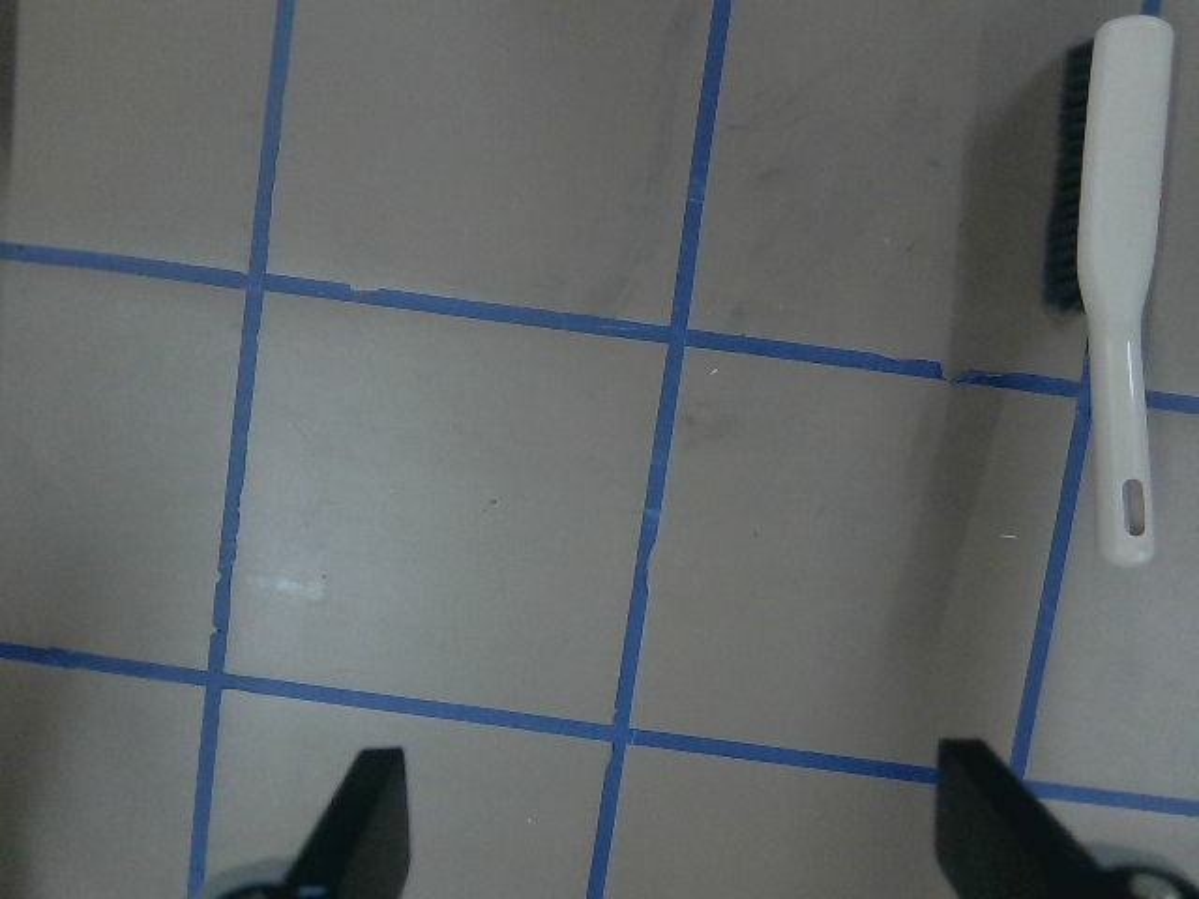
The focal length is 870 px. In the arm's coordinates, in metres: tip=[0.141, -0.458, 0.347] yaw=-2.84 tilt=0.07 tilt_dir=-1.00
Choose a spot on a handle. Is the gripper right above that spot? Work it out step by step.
Handle: pixel (1117, 375)
Where the gripper would land: (638, 534)
Offset right in the image ≈ 0.246 m
Offset up in the image ≈ 0.085 m
Image right, in the arm's axes = (cos(yaw), sin(yaw)) = (cos(-2.84), sin(-2.84)) = (-0.955, -0.297)
Image up, in the arm's axes = (-sin(yaw), cos(yaw)) = (0.297, -0.955)
Move = offset right * image right + offset up * image up = 0.246 * (-0.955, -0.297) + 0.085 * (0.297, -0.955) = (-0.210, -0.154) m
New position = tip + move = (0.141, -0.458) + (-0.210, -0.154) = (-0.069, -0.612) m
Distance to move = sqrt((-0.210)^2 + (-0.154)^2) = 0.260 m
Lined up (within 0.02 m)? 0.260 >= 0.02, so no
